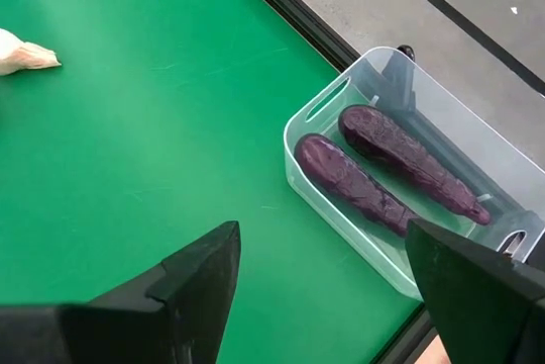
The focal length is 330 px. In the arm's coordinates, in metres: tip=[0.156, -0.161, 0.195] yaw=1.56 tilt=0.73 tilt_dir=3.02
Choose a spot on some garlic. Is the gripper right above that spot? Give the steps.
Garlic: at (1, 55)
Where the gripper would land: (275, 281)
Error right in the image ≈ -0.259 m
Error up in the image ≈ 0.191 m
Image right, in the arm's axes = (cos(yaw), sin(yaw)) = (cos(1.56), sin(1.56)) = (0.011, 1.000)
Image up, in the arm's axes = (-sin(yaw), cos(yaw)) = (-1.000, 0.011)
Move = error right × image right + error up × image up = -0.259 × (0.011, 1.000) + 0.191 × (-1.000, 0.011) = (-0.194, -0.257) m
Goal = tip + move = (0.156, -0.161) + (-0.194, -0.257) = (-0.038, -0.418) m
Length of the move = √((-0.194)² + (-0.257)²) = 0.322 m
Lined up (within 0.02 m)? 0.322 ≥ 0.02, so no
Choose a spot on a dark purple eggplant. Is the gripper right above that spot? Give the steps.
Dark purple eggplant: at (371, 131)
Where the gripper would land: (275, 281)
Error right in the image ≈ 0.082 m
Error up in the image ≈ 0.128 m
Image right, in the arm's axes = (cos(yaw), sin(yaw)) = (cos(1.56), sin(1.56)) = (0.011, 1.000)
Image up, in the arm's axes = (-sin(yaw), cos(yaw)) = (-1.000, 0.011)
Move = error right × image right + error up × image up = 0.082 × (0.011, 1.000) + 0.128 × (-1.000, 0.011) = (-0.127, 0.083) m
Goal = tip + move = (0.156, -0.161) + (-0.127, 0.083) = (0.029, -0.078) m
Length of the move = √((-0.127)² + 0.083²) = 0.152 m
Lined up (within 0.02 m)? 0.152 ≥ 0.02, so no
